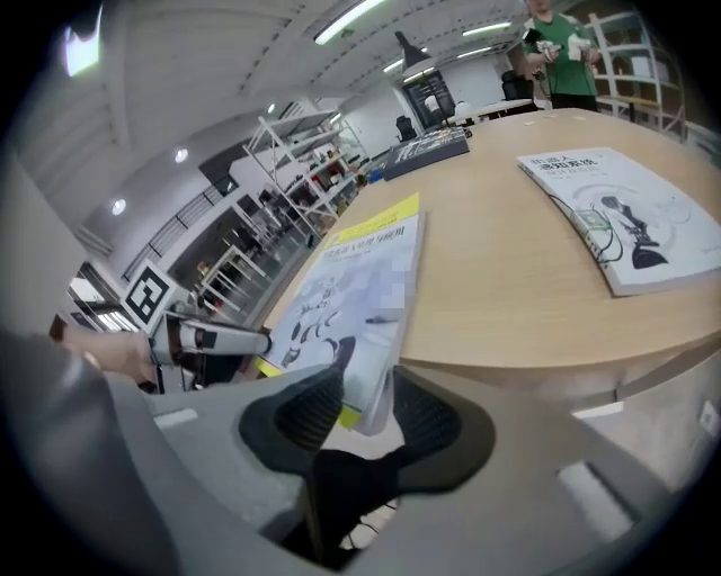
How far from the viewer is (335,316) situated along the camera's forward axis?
0.584 ft

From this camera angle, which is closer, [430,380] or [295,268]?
[430,380]

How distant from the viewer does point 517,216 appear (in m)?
0.130

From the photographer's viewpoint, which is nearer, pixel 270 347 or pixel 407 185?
pixel 270 347

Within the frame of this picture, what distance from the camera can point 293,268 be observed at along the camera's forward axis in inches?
93.72

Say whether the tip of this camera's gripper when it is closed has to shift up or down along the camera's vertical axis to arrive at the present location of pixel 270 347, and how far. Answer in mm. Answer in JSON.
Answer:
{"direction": "down", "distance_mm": 31}

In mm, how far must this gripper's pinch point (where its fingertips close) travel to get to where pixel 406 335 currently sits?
45

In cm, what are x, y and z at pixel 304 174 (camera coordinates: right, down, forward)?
(-76.2, -139.8, 193.9)

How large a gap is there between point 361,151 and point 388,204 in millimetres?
3614

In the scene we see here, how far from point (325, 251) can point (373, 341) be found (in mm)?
249

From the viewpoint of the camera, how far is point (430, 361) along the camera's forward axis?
0.102 meters

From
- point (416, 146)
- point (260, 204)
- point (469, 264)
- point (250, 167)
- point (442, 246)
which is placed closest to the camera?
point (469, 264)

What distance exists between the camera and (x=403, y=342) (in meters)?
0.122

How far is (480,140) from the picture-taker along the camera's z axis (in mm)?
343

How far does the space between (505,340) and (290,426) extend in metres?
0.126

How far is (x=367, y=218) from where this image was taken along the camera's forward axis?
0.343 meters

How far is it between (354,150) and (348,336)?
12.424 ft

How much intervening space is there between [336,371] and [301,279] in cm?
24.2

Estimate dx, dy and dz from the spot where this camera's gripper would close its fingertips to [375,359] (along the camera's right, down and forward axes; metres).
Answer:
(0.016, 0.004, 0.014)

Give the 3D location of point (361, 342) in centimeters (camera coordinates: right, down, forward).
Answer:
(-0.2, 5.0, 13.8)

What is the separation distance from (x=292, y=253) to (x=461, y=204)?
263.4 centimetres

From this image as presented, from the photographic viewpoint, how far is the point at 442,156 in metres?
0.351

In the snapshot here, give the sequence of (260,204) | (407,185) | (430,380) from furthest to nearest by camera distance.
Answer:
(260,204) > (407,185) > (430,380)

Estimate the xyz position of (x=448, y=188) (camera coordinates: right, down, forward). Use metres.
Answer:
(0.139, -0.155, 0.243)

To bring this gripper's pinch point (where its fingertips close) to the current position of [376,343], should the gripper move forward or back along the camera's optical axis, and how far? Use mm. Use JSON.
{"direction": "forward", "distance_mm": 23}

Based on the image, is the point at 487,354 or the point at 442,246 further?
the point at 442,246

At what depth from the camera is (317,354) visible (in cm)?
15.5
